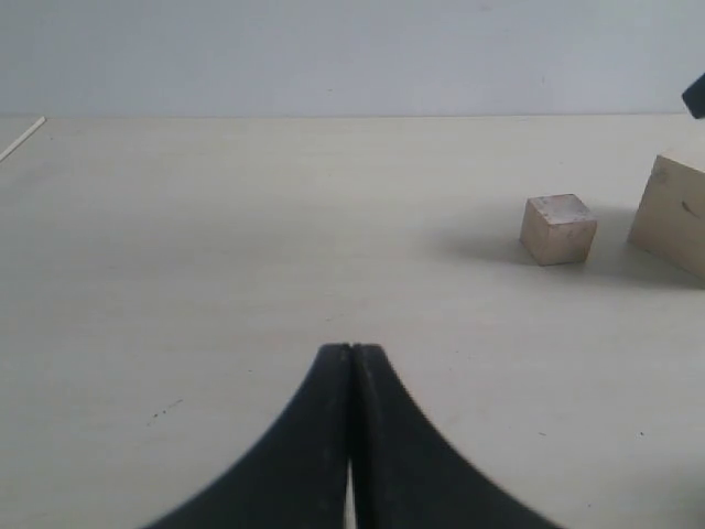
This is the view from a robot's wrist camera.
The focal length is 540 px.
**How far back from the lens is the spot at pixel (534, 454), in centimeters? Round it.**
30cm.

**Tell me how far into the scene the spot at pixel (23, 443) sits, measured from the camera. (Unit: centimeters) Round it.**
It's 30cm away.

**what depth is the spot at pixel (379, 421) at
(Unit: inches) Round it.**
3in or so.

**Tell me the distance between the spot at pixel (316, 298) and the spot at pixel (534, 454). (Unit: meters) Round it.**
Approximately 0.18m.

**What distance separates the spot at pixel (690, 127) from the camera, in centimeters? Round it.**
64cm, roughly.

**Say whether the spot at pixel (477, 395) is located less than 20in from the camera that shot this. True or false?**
true

